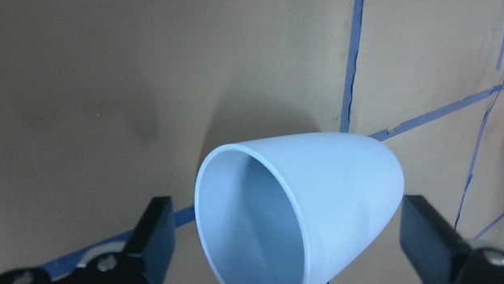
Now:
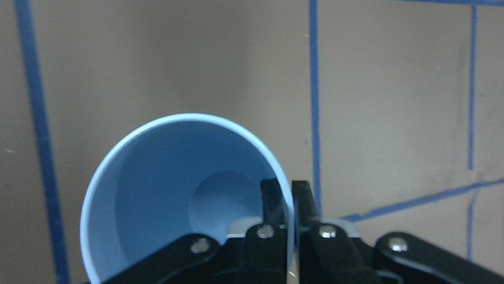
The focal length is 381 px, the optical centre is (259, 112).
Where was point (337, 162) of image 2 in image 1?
[377, 59]
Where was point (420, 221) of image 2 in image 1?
[443, 133]
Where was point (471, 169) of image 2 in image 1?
[498, 69]
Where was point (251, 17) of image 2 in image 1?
out of view
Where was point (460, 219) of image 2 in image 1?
[475, 128]
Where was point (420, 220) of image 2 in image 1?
[443, 132]
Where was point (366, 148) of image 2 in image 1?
[412, 38]
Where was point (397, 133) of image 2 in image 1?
[446, 19]
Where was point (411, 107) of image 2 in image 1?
out of view
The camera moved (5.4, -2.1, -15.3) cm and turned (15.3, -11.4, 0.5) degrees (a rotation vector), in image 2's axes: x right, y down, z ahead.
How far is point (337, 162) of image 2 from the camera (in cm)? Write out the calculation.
Match in image 1: (377, 59)
Lens distortion: small
With the camera's turn undone = (377, 59) rotated by (-15.3, 11.4, -0.5) degrees = (467, 160)
Shift in x = 467 - 337 = 130 px
Pixels from centre = 467 - 259 = 208 px
Depth = (focal length * move right - pixels from centre * move ahead) / shift = (381 * 5.4 - 208 * (-15.3)) / 130 = (2057.4 - (-3182.4)) / 130 = 5239.8 / 130 = 40.3 cm
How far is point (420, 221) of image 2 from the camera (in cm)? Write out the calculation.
Match in image 1: (443, 133)
Lens distortion: small
With the camera's turn undone = (443, 133) rotated by (-15.3, 11.4, -0.5) degrees = (564, 247)
Shift in x = 564 - 420 = 144 px
Pixels from centre = 564 - 259 = 305 px
Depth = (focal length * move right - pixels from centre * move ahead) / shift = (381 * 5.4 - 305 * (-15.3)) / 144 = (2057.4 - (-4666.5)) / 144 = 6723.9 / 144 = 46.7 cm
